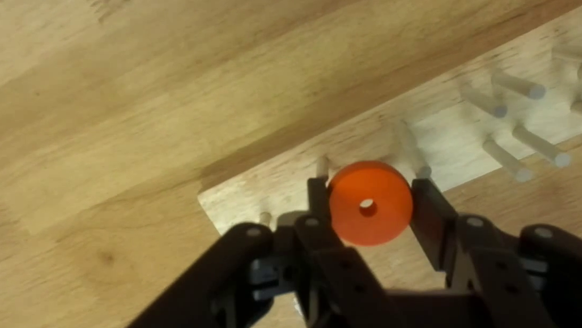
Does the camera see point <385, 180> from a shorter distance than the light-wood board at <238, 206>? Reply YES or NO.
YES

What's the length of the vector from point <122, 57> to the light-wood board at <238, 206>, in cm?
9.4

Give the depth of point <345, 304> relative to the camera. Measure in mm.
82

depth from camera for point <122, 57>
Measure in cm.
19.3

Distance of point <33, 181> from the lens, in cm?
22.2

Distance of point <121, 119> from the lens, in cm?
20.5

